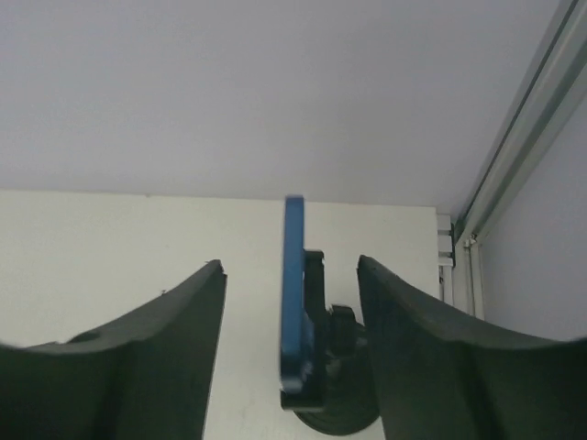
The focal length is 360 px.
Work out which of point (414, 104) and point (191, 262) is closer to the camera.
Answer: point (414, 104)
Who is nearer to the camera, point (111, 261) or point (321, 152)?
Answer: point (321, 152)
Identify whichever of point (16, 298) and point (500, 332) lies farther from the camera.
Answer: point (16, 298)
